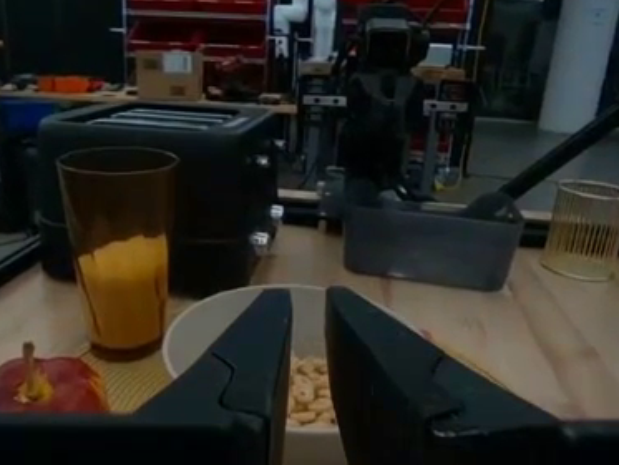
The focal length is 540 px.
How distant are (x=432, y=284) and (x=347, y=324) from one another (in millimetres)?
544

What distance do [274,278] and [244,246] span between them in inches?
2.80

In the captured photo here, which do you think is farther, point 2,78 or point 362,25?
point 2,78

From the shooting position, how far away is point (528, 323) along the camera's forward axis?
0.546 meters

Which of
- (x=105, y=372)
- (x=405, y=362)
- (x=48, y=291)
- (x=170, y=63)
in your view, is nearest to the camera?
(x=405, y=362)

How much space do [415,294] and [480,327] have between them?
0.082 metres

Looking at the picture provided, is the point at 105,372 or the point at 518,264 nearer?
the point at 105,372

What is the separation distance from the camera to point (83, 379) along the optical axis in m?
0.260

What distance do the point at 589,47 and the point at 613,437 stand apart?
629.3 centimetres

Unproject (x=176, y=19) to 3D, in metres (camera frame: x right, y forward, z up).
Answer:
(-1.190, 4.676, 1.906)

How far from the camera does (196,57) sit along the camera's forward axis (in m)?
2.891

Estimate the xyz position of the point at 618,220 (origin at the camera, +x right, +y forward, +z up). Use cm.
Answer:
(36.1, 65.8, 1.5)

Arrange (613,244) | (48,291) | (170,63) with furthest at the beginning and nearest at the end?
(170,63) > (613,244) > (48,291)

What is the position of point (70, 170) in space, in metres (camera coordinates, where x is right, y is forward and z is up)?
(-0.169, 0.366, 0.044)

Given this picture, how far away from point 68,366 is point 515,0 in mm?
6026

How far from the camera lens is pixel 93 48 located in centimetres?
470.0

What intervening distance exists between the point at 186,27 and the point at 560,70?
145.96 inches

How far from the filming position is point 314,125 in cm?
62.9

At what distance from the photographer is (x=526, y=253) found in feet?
2.428

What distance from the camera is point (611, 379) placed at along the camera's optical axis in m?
0.461

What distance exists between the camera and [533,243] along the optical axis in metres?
0.771

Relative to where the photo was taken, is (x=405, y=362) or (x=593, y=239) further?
(x=593, y=239)

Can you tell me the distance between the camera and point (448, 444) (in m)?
0.056
